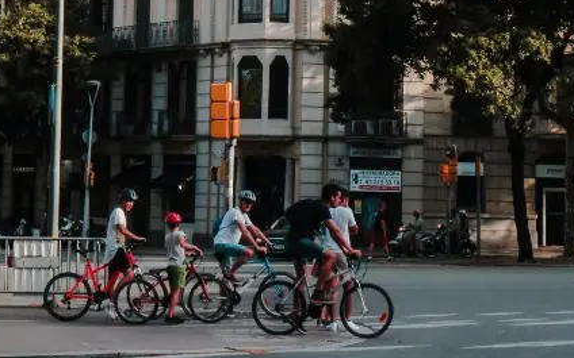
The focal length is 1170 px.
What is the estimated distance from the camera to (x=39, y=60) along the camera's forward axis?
4480cm

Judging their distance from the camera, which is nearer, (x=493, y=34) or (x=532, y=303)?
(x=532, y=303)

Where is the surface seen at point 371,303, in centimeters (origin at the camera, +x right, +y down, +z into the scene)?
(101, 148, 1393)

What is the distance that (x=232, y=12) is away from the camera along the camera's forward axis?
4332 cm

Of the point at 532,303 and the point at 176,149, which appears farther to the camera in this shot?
the point at 176,149

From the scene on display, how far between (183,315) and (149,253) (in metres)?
23.9

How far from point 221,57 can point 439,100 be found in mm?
8236

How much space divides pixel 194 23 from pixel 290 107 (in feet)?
17.2

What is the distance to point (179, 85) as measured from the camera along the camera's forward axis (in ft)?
149

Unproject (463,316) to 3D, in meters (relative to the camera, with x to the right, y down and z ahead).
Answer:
(2.55, 1.99, 16.89)

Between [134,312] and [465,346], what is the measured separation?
15.3 feet

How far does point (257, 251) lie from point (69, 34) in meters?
31.5

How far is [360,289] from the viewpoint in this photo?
14006 millimetres

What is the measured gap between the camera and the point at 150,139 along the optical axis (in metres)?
45.6

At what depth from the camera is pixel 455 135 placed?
43.3m

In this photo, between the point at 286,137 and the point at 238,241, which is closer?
the point at 238,241

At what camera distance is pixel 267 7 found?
42650mm

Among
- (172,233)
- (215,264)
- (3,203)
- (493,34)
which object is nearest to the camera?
(172,233)

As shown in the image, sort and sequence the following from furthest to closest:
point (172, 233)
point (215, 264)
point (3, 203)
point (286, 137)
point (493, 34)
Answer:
point (3, 203) → point (286, 137) → point (493, 34) → point (215, 264) → point (172, 233)

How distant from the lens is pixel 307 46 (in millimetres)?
42858

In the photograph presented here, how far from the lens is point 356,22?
113 feet

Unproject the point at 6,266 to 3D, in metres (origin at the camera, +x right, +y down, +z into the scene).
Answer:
(-4.15, 1.30, 17.09)

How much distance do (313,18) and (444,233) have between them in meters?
9.46
